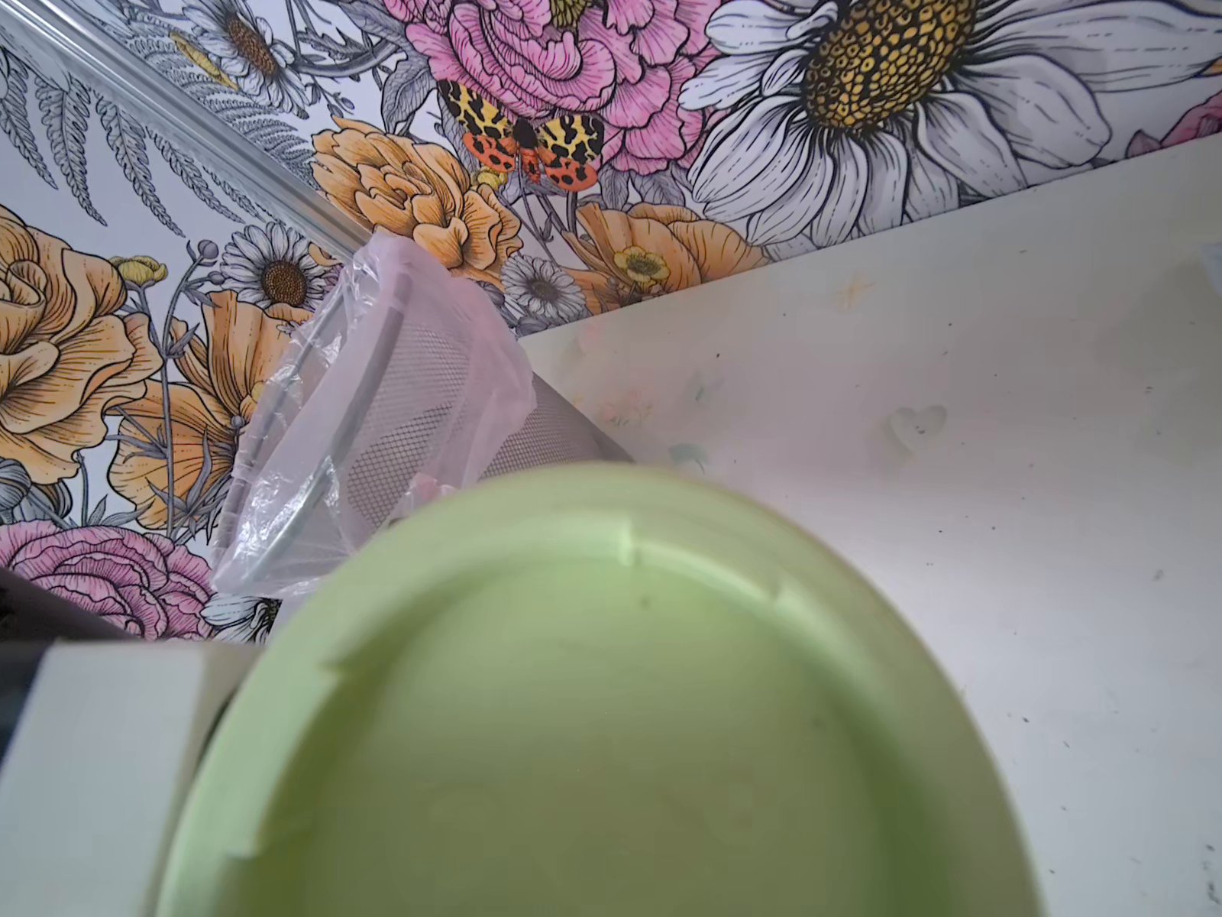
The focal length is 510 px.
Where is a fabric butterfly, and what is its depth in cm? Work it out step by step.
Pixel: (557, 147)
Opposite edges: (461, 124), (599, 158)
Span in the image = sqrt((599 - 461)**2 + (158 - 124)**2) = 142 px
Physical span ~ 13.7 cm
Depth = focal length * physical span / span in the image = 510 * 13.7 / 142 = 49.2 cm
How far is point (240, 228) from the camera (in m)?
0.635
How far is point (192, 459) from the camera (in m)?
0.607
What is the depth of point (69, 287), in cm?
53.6
